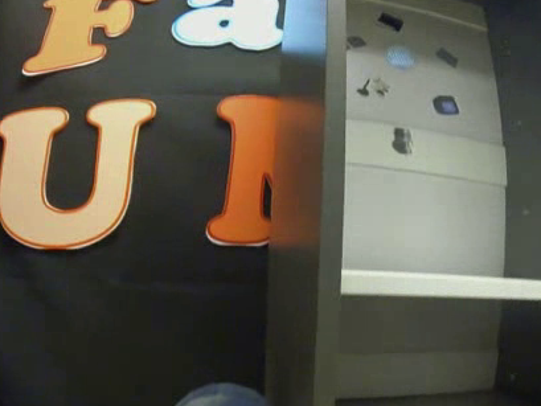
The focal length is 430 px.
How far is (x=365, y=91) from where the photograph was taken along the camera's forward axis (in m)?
0.600

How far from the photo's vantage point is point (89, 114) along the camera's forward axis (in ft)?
2.235

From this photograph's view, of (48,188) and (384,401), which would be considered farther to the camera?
(48,188)

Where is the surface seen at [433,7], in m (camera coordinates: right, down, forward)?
(0.270, -0.419, 0.649)

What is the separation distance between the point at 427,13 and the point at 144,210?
1.991 ft

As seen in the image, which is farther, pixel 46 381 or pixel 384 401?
pixel 46 381

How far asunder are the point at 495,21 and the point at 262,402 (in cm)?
76.2

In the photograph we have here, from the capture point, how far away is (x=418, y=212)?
557 mm

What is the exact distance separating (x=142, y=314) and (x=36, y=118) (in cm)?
45.2

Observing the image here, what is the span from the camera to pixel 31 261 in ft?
2.047

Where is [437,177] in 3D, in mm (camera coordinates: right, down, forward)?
(230, -49, 566)

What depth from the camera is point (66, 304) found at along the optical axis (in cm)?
61.2

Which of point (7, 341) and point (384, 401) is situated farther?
point (7, 341)

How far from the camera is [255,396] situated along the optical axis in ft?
0.950

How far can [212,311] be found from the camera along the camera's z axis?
0.618 metres

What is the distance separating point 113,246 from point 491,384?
1.960 feet

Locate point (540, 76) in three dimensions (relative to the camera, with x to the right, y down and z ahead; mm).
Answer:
(372, -238, 503)

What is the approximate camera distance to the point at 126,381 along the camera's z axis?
59.2cm

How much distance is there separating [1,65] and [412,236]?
88.7 centimetres

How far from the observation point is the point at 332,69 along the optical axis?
28.6 centimetres

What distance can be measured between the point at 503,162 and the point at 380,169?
204mm
